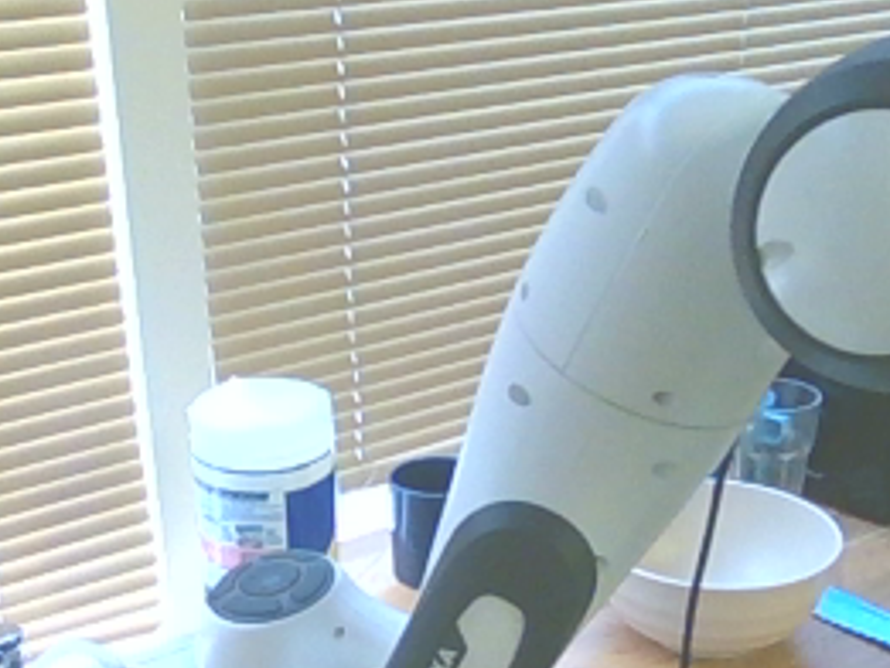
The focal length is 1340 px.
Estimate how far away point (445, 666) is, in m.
0.553
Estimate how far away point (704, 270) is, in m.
0.480
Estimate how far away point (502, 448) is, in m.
0.539
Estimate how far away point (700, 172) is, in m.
0.470
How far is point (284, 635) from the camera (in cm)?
67.7
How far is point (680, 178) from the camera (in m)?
0.473
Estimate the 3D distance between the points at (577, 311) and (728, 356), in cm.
5.7
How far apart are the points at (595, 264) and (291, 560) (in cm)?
27.2
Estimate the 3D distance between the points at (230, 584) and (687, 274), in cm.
31.3
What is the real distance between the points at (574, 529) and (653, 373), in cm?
6.9
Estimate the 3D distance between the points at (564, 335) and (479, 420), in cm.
5.7
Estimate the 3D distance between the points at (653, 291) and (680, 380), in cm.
3.7
